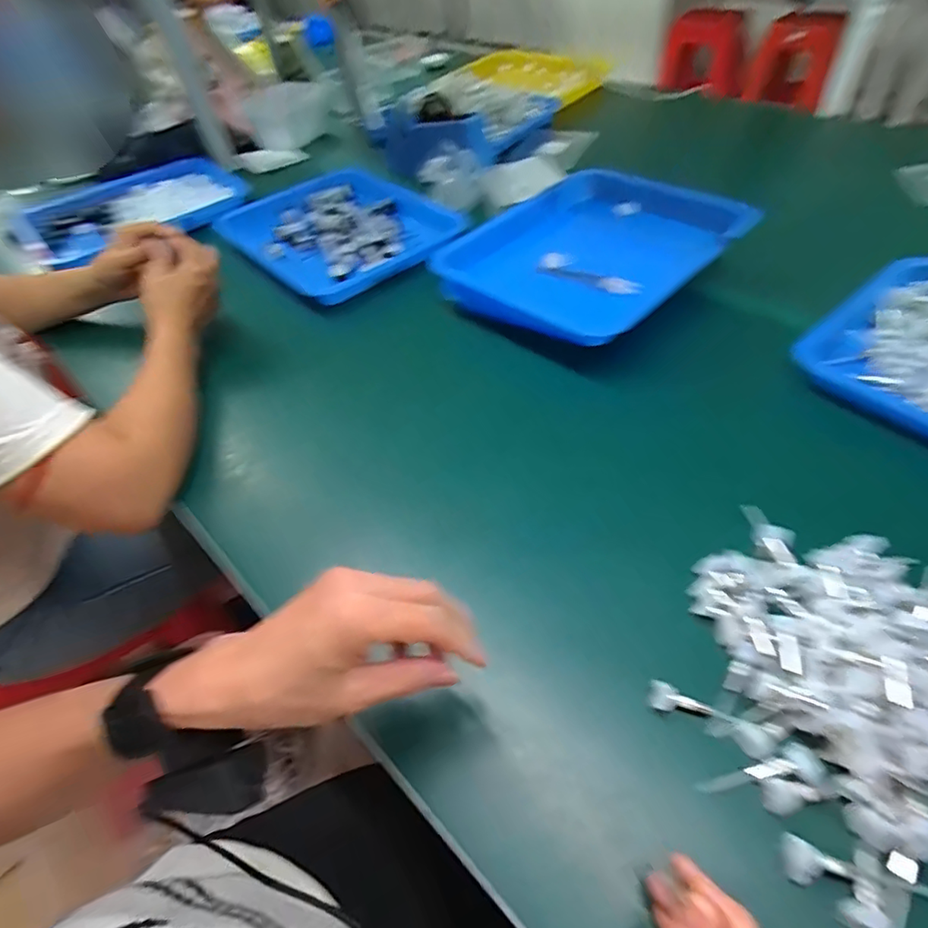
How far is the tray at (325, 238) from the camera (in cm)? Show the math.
Opposite edges: (213, 228), (466, 220)
Physical span ≈ 37.7 cm
Span in the image = √((466 - 213)² + (228 - 220)²) = 253 px
Focal length ≈ 540 px
Distance = focal length × physical span / span in the image = 540 × 37.7 / 253 = 80.5 cm
